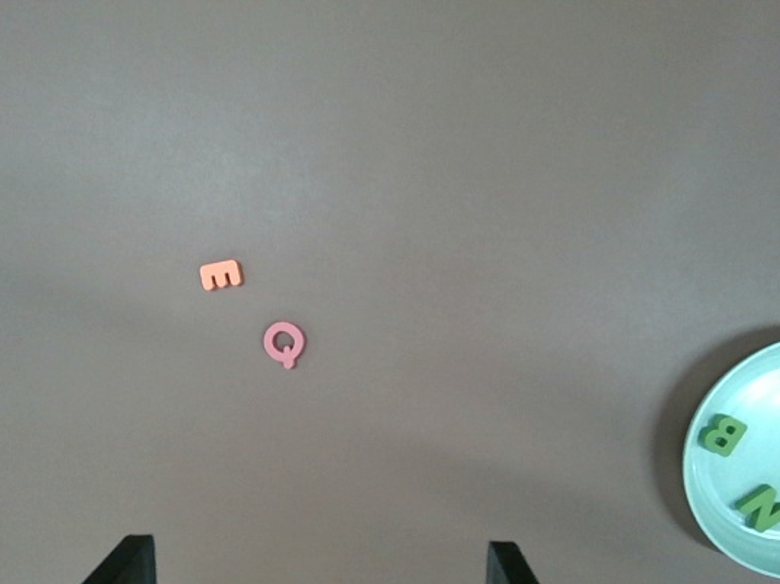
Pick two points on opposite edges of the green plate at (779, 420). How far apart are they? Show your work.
True size ≈ 16.9 cm
Opposite edges: (749, 356), (749, 568)
Size in the image = 568 - 356 = 212 px
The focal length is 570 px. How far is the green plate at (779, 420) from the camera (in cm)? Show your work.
Depth = focal length · true size / size in the image = 570 · 16.9 / 212 = 45.4 cm
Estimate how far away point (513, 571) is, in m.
0.131
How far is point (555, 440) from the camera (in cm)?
46.5
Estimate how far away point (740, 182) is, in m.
0.425
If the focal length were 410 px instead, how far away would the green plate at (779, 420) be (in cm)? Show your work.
Depth = focal length · true size / size in the image = 410 · 16.9 / 212 = 32.7 cm
